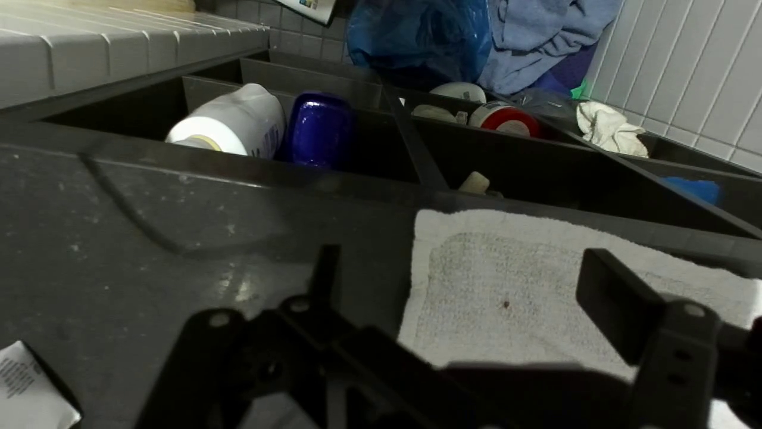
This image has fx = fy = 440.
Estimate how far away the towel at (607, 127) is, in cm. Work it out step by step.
Physical span ≈ 13.0 cm
Edges: (576, 112), (645, 147)
Span in the image = sqrt((645 - 576)^2 + (147 - 112)^2) = 77 px
Distance = focal length * physical span / span in the image = 440 * 13.0 / 77 = 74.3 cm
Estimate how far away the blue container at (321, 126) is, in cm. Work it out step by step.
Physical span ≈ 7.1 cm
Edges: (289, 123), (351, 137)
Span in the image = sqrt((351 - 289)^2 + (137 - 123)^2) = 64 px
Distance = focal length * physical span / span in the image = 440 * 7.1 / 64 = 48.8 cm
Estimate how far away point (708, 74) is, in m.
0.71
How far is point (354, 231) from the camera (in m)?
0.23
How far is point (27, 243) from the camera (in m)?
0.23
